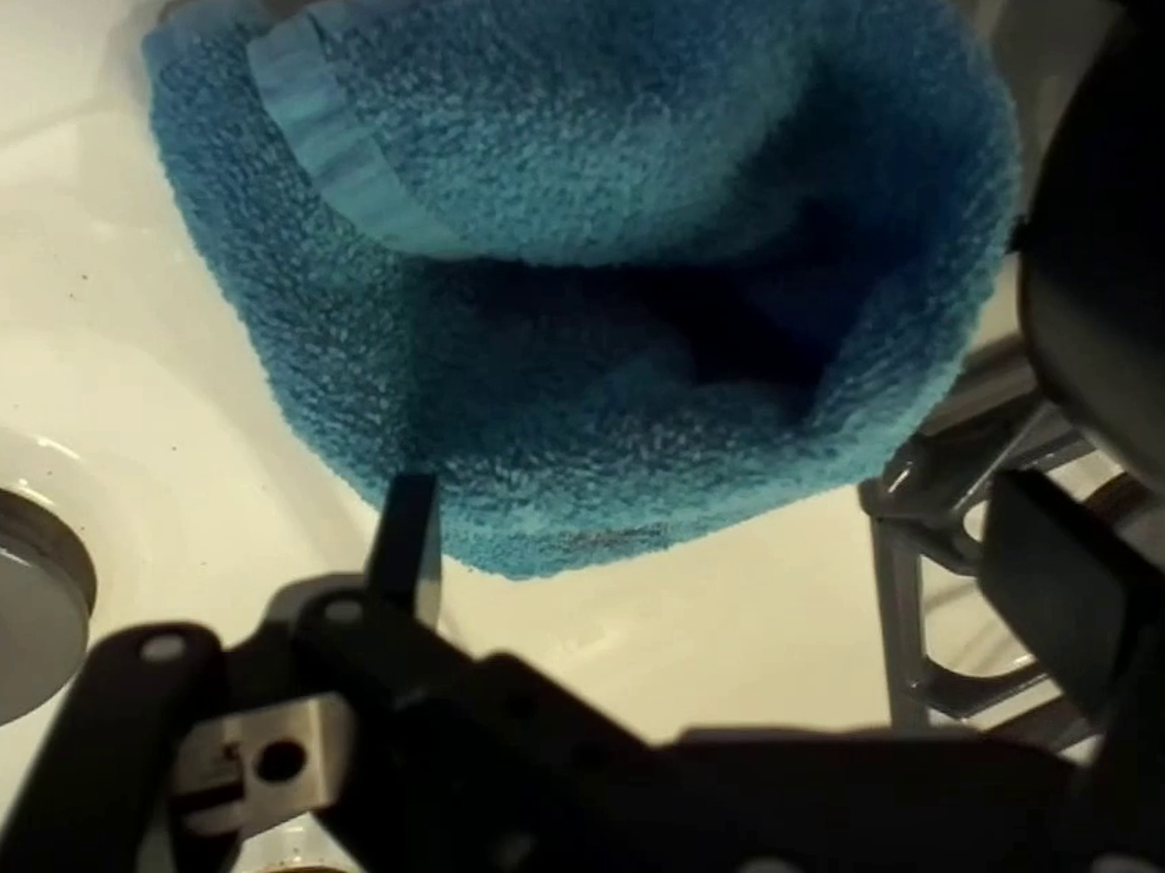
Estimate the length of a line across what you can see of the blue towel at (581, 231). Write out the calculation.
Physical size ≈ 14.2 cm
Endpoints: (245, 325), (1012, 111)
Size in pixels = sqrt((1012 - 245)^2 + (325 - 111)^2) = 796 px
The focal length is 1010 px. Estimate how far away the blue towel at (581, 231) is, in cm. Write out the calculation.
Depth = focal length * physical size / size in pixels = 1010 * 14.2 / 796 = 18.0 cm
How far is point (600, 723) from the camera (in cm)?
9.0
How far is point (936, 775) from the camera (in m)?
0.091
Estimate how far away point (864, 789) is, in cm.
8.9
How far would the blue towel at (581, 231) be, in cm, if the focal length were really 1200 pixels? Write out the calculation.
Depth = focal length * physical size / size in pixels = 1200 * 14.2 / 796 = 21.4 cm
